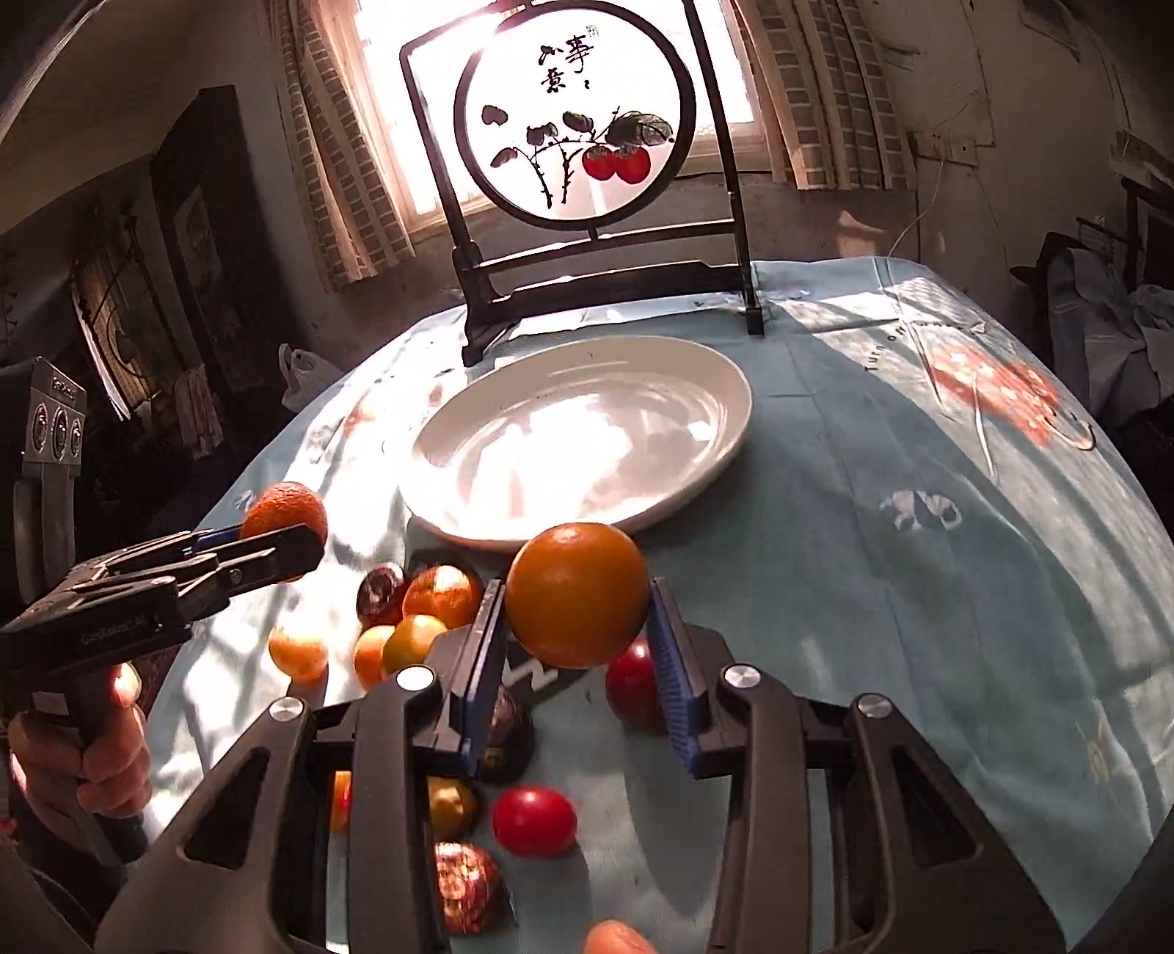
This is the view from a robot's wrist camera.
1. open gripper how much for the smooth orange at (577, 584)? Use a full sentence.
The real width of the smooth orange at (577, 584) is roughly 3.5 cm.
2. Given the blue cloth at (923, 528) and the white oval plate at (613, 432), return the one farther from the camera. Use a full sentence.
Out of the blue cloth at (923, 528) and the white oval plate at (613, 432), the one further from the camera is the white oval plate.
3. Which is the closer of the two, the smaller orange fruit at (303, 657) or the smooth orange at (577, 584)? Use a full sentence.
Of the smooth orange at (577, 584) and the smaller orange fruit at (303, 657), the one nearer the lens is the smooth orange.
